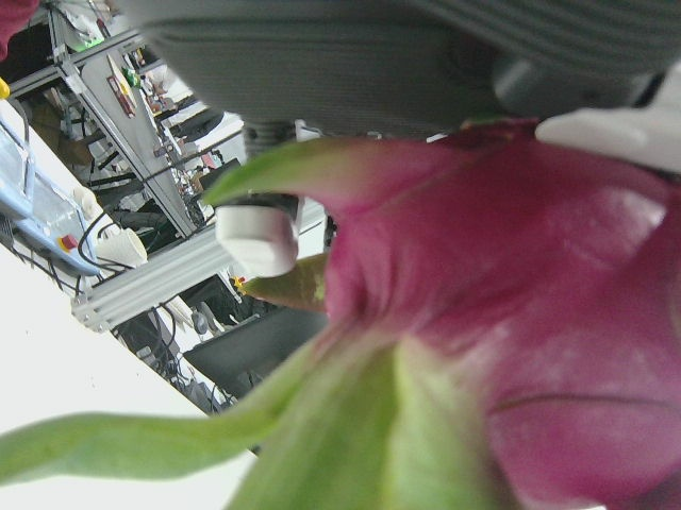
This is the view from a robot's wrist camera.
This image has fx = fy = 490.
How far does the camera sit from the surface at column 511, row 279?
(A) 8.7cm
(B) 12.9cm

A

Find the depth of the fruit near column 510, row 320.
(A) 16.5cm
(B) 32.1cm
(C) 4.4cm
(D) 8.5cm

D

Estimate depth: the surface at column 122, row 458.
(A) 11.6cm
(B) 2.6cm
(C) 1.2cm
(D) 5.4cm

A

